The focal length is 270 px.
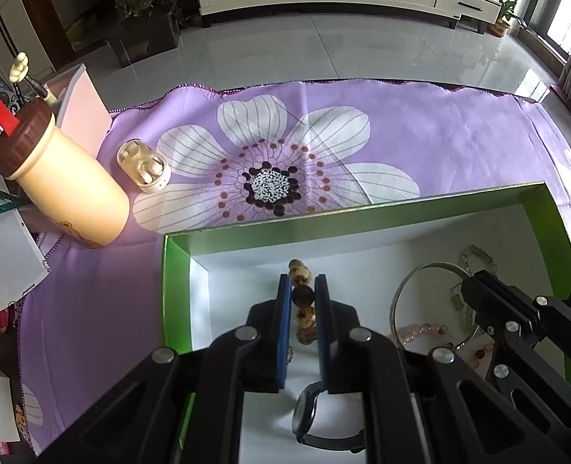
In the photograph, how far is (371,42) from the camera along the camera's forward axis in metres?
1.07

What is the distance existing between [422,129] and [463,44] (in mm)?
1716

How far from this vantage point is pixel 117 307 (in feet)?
0.63

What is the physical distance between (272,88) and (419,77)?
1060 mm

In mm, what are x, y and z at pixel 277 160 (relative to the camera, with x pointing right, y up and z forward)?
(-8, 65, 240)

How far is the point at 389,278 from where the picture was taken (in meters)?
0.19

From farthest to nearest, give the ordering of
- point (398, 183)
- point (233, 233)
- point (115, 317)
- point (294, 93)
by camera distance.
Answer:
1. point (294, 93)
2. point (398, 183)
3. point (115, 317)
4. point (233, 233)

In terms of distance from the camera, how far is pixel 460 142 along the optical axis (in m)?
0.24

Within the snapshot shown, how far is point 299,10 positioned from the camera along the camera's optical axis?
1173 mm

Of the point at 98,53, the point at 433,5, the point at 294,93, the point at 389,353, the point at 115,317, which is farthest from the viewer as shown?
the point at 98,53

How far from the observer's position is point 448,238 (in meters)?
0.20

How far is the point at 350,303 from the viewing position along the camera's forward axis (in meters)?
0.19

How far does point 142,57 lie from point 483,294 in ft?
5.48

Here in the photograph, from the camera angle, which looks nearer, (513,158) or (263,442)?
(263,442)

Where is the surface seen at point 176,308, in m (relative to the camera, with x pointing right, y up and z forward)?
(-0.060, -0.042, 0.135)

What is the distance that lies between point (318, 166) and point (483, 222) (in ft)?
0.51

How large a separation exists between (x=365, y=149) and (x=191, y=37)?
151.9 centimetres

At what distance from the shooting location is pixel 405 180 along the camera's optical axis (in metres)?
0.23

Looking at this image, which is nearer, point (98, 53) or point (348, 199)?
point (348, 199)

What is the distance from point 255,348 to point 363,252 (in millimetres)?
144

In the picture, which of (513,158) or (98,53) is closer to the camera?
(513,158)

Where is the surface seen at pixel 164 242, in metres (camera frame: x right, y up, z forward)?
(-0.065, -0.006, 0.134)

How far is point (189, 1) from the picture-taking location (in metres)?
1.04
